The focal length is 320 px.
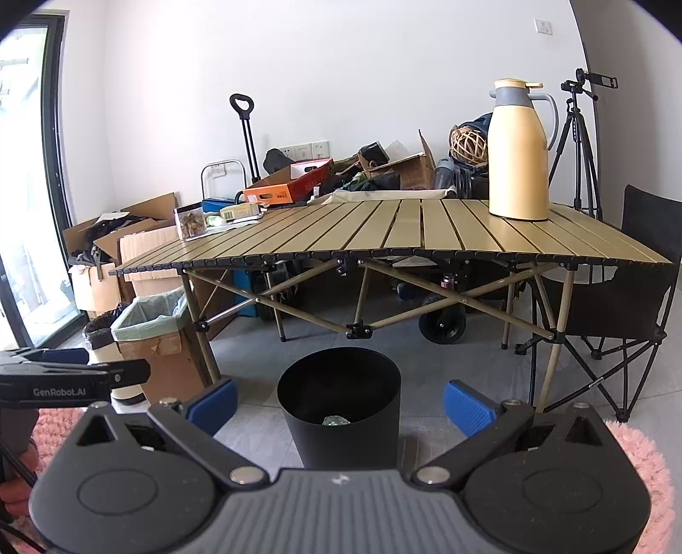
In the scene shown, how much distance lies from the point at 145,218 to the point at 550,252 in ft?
6.75

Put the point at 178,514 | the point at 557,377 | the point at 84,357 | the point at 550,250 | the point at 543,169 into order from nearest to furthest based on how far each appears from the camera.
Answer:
1. the point at 178,514
2. the point at 84,357
3. the point at 550,250
4. the point at 543,169
5. the point at 557,377

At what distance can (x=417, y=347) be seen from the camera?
1064 mm

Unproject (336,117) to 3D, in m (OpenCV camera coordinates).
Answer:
(-0.026, -0.904, 1.314)

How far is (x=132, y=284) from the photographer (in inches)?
48.26

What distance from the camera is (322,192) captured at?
1.10 m

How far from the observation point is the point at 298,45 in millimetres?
1156

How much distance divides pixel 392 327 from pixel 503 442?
3.753 ft

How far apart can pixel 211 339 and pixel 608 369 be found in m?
1.53

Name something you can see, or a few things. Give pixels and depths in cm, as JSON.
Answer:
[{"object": "round matte black bin", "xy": [339, 407], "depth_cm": 68.5}, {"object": "slatted tan counter", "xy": [405, 235], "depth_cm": 50.9}, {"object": "smooth cream jug", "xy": [518, 149], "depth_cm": 50.8}]

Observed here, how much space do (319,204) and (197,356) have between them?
61.1 centimetres

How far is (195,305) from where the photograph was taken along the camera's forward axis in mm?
699

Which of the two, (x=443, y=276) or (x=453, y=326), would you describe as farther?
(x=443, y=276)

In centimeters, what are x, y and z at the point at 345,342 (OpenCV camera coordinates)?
(1.0, 12.7, 115.4)

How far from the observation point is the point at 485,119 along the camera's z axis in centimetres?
107.5

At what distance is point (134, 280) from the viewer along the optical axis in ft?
3.91

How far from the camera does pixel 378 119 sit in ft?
4.20

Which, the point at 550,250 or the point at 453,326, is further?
the point at 453,326
